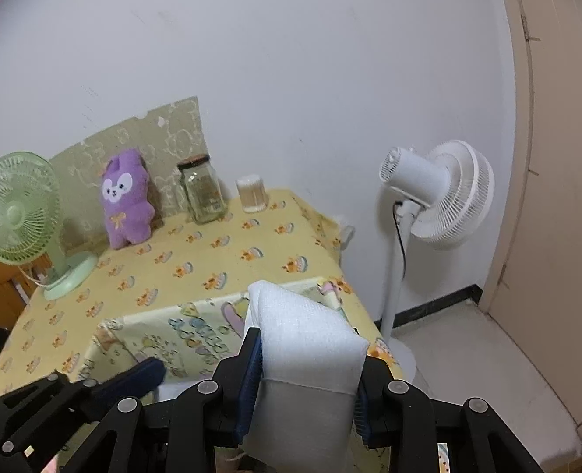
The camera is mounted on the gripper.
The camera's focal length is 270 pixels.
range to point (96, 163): 54.2 cm
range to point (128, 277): 42.8 cm
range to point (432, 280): 99.5 cm
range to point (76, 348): 28.0 cm
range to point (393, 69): 59.5 cm
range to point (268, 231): 48.1 cm
